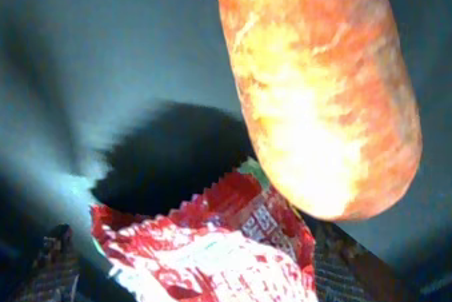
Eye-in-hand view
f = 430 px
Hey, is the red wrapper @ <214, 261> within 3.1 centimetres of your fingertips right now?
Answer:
Yes.
